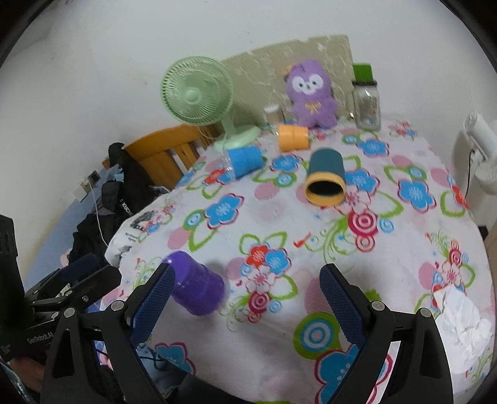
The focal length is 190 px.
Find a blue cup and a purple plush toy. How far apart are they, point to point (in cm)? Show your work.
Blue cup: pixel (245, 159), depth ≈ 41.1 cm
Purple plush toy: pixel (307, 82), depth ≈ 43.5 cm
Difference in the image plane ≈ 31.1 cm
Depth difference = 43.5 - 41.1 = 2.4 cm
Distance = √(difference in the image plane² + depth difference²) = √(31.1² + 2.4²) = 31.2 cm
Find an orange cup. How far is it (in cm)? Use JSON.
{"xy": [292, 138], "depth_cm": 41.7}
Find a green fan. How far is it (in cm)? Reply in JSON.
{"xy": [197, 84], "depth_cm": 40.8}
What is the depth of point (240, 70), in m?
0.523
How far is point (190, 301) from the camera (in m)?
0.207
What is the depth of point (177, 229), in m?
0.390
